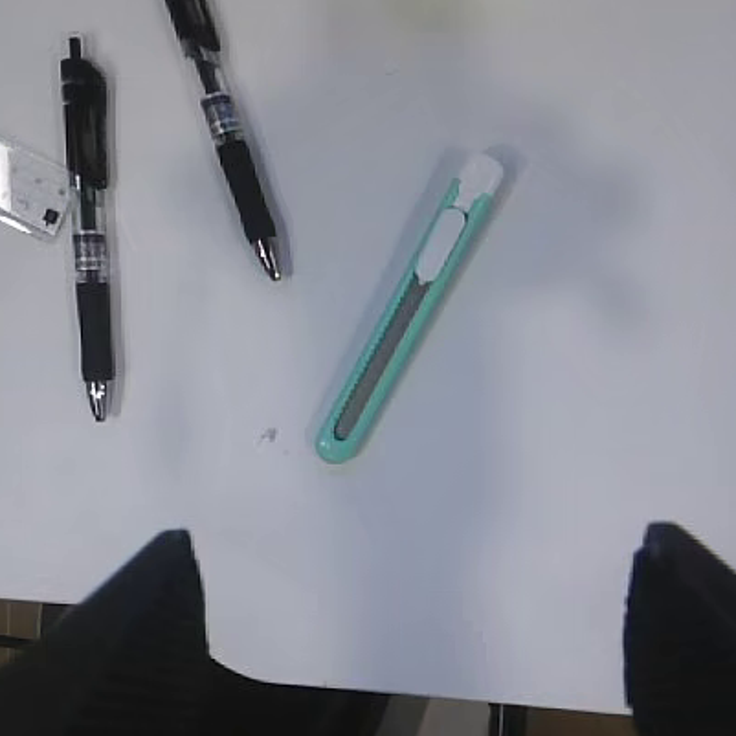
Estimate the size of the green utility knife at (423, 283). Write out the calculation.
Real span ≈ 12.8 cm
Edges: (327, 461), (492, 158)
Apparent span = √((492 − 327)² + (461 − 158)²) = 345 px
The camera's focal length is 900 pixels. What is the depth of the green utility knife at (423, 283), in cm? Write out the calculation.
Depth = focal length × real span ÷ apparent span = 900 × 12.8 ÷ 345 = 33.4 cm
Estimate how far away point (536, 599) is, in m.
0.339
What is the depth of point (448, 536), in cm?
34.3
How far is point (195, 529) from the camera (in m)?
0.357
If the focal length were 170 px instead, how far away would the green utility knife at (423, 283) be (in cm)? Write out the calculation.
Depth = focal length × real span ÷ apparent span = 170 × 12.8 ÷ 345 = 6.3 cm
